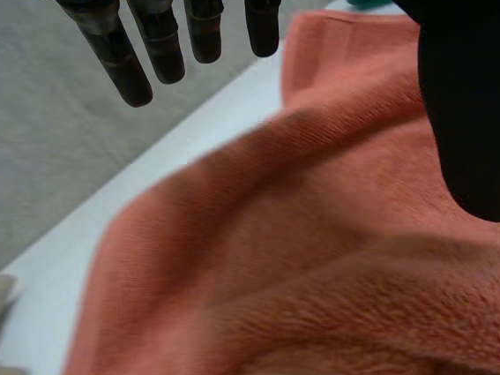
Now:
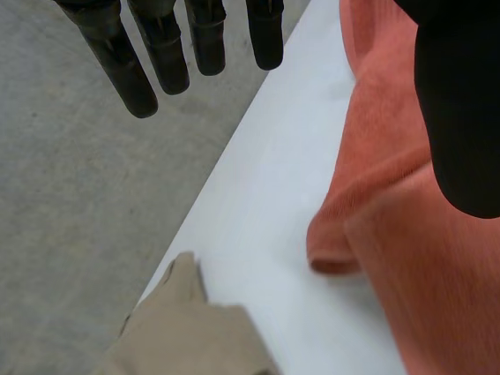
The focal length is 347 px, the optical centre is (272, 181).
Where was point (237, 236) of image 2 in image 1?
[80, 268]
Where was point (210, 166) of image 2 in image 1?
[99, 183]
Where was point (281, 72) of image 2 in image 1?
[215, 105]
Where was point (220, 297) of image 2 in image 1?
[8, 353]
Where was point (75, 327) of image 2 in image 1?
out of view
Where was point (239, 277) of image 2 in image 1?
[49, 326]
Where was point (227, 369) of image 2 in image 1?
out of view
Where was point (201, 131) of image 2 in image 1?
[102, 140]
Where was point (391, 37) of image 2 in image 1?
[334, 80]
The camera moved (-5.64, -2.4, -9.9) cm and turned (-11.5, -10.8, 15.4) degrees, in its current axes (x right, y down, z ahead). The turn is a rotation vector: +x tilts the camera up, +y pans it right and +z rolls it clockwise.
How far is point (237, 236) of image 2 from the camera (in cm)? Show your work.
Same point in image 1: (80, 268)
Lens distortion: small
Without the rotation = (80, 268) rotated by (11.5, 10.8, -15.4) degrees = (180, 228)
Shift in x = 180 - 237 = -57 px
Pixels from centre = 180 - 272 = -92 px
Depth = (focal length × move right - pixels from centre × move ahead) / shift = (347 × (-5.64) - (-92) × (-9.9)) / (-57) = (-1957.08 - 910.8) / (-57) = -2867.88 / (-57) = 50.3 cm
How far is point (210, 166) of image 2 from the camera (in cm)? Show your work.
Same point in image 1: (99, 183)
Lens distortion: small
Without the rotation = (99, 183) rotated by (11.5, 10.8, -15.4) degrees = (170, 150)
Shift in x = 170 - 210 = -40 px
Pixels from centre = 170 - 272 = -102 px
Depth = (focal length × move right - pixels from centre × move ahead) / shift = (347 × (-5.64) - (-102) × (-9.9)) / (-40) = (-1957.08 - 1009.8) / (-40) = -2966.88 / (-40) = 74.2 cm
